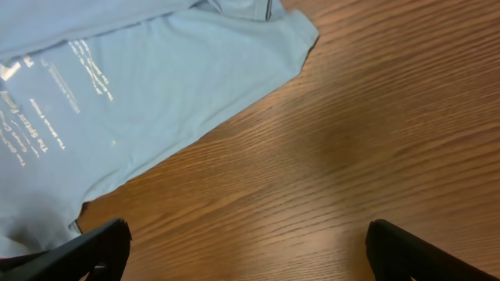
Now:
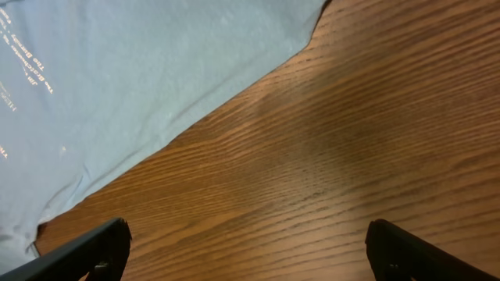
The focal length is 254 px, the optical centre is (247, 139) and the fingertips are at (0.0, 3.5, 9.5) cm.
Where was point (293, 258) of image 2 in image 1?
[288, 227]
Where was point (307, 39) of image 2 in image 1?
[299, 70]
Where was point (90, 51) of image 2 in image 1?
[146, 71]
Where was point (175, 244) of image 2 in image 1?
[196, 220]
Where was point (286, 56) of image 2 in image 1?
[285, 81]
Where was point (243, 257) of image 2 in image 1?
[249, 227]
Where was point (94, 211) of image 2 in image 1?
[132, 194]
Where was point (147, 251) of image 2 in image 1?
[172, 227]
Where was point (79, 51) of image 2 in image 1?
[138, 71]
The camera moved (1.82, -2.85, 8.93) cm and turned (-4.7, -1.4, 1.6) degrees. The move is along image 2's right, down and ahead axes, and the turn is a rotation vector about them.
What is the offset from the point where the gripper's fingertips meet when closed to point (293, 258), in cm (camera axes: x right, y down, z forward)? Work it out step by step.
Match in image 1: (288, 227)
Lens distortion: small
Without the rotation = (288, 227) rotated by (4.7, 1.4, -1.6) degrees = (295, 203)
Shift in y = 203 - 258 = -55 px
Pixels from centre = 203 - 139 = 64 px
Depth = (focal length * move down - pixels from centre * move ahead) / shift = (254 * (-2.85) - 64 * 8.93) / (-55) = (-723.9 - 571.52) / (-55) = -1295.42 / (-55) = 23.6 cm
Right of the camera = (x - centre x) * depth / focal length = (293 - 247) * 23.6 / 254 = 4.3 cm
Down from the camera = (y - centre y) * depth / focal length = (258 - 139) * 23.6 / 254 = 11.1 cm
Offset = (right, down, depth) - fingertips = (4.3, 11.1, 23.6) - (0.0, 3.5, 9.5) = (4.3, 7.6, 14.1) cm
Is that point where the fingertips would close? no
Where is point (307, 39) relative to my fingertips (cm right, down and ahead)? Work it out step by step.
Match in image 1: (299, 70)
Lens distortion: small
Without the rotation = (299, 70) rotated by (4.7, 1.4, -1.6) degrees = (305, 45)
Shift in y = 45 - 39 = 6 px, too small to triangulate
Depth: about 17.9 cm
Right of the camera = (x - centre x) * depth / focal length = (307 - 247) * 17.9 / 254 = 4.2 cm
Down from the camera = (y - centre y) * depth / focal length = (39 - 139) * 17.9 / 254 = -7.0 cm
Offset = (right, down, depth) - fingertips = (4.2, -7.0, 17.9) - (0.0, 3.5, 9.5) = (4.2, -10.5, 8.4) cm
Is that point where the fingertips would close? no
